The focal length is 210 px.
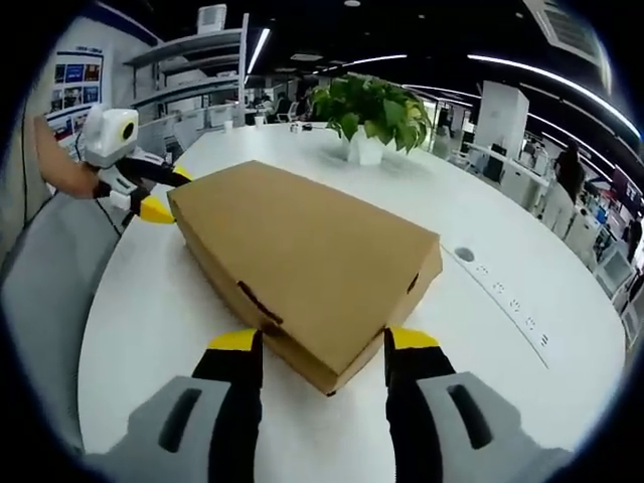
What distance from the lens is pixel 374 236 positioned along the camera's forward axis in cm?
16.1

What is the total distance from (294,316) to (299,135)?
1093 mm

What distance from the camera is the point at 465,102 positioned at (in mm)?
4086

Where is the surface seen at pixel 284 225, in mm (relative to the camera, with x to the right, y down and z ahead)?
(-31, -10, 169)

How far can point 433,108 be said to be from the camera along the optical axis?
4703 mm

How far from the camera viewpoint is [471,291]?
0.236 meters

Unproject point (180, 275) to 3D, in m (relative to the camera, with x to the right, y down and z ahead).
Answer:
(-0.191, 0.050, 0.235)

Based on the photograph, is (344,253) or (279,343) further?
(344,253)

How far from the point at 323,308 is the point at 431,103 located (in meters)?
6.824

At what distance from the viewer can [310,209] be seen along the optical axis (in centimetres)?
18.9

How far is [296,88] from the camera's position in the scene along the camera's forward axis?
198.10 inches

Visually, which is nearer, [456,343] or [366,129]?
[456,343]

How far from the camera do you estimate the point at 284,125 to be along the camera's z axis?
4.584ft

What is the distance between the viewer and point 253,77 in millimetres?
4556

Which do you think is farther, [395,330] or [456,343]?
[456,343]

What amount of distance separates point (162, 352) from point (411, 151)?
109.3 cm

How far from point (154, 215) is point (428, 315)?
33.4 cm

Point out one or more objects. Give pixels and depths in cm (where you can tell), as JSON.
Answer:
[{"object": "box", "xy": [302, 257], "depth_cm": 14.1}, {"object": "round cable port", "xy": [464, 255]}, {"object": "plant", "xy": [370, 116], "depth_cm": 49.3}]
